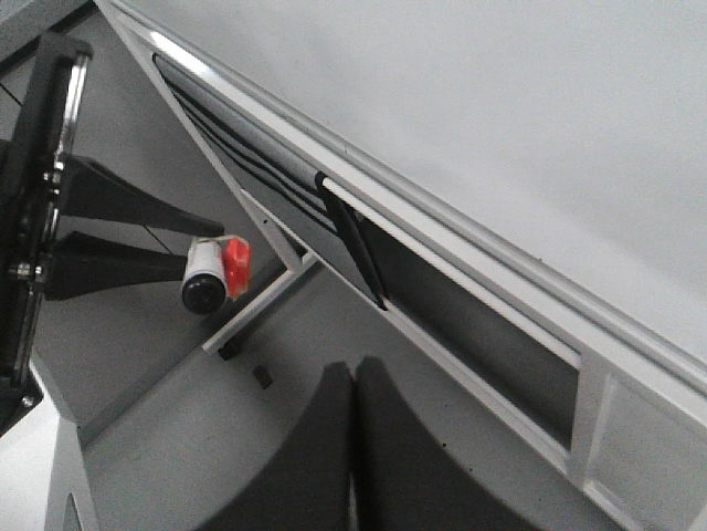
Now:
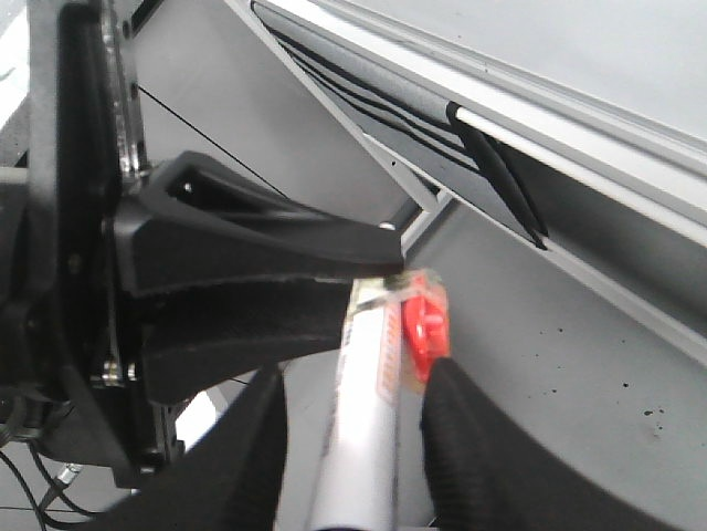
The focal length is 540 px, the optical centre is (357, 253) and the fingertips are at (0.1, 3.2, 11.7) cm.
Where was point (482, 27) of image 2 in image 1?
[344, 118]
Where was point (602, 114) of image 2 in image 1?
[434, 204]
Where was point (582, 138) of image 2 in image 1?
[420, 221]
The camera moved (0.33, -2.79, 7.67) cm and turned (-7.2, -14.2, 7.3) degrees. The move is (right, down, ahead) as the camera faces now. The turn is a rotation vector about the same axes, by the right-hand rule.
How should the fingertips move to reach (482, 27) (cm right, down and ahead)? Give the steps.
Same point in image 1: (344, 118)
Lens distortion: small, but the point shifts too little to triangulate reliably
Depth ≈ 28.9 cm
Right of the camera = (x − centre x) × depth ÷ focal length = (482 − 357) × 28.9 ÷ 540 = 6.7 cm
Down from the camera = (y − centre y) × depth ÷ focal length = (27 − 253) × 28.9 ÷ 540 = -12.1 cm
Offset = (right, down, depth) − fingertips = (6.7, -12.1, 28.9) − (0.1, 3.2, 11.7) = (6.6, -15.3, 17.2) cm
Is that point where the fingertips would close? no
